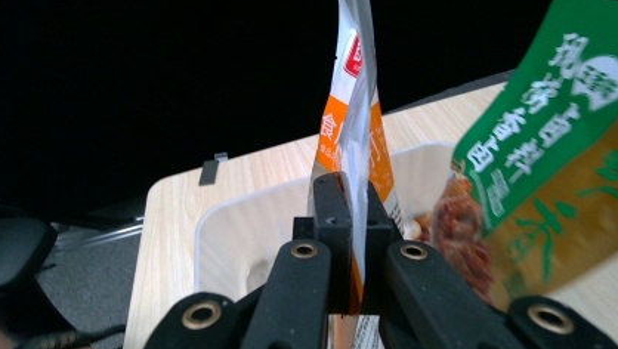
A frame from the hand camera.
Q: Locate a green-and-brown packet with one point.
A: [546, 167]
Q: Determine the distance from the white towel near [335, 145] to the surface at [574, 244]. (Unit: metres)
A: Not found
